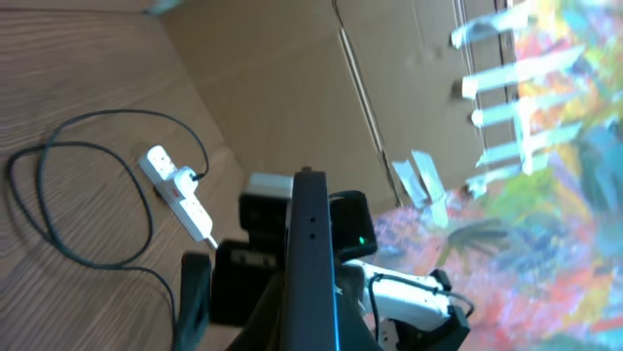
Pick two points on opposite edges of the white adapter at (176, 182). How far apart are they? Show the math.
True size ≈ 20.5 cm
Edge pixels: (151, 148), (211, 229)
Size in pixels = √((211 − 151)² + (229 − 148)²) = 101 px
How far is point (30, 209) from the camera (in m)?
0.364
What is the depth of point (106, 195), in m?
0.476
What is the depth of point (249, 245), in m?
0.268
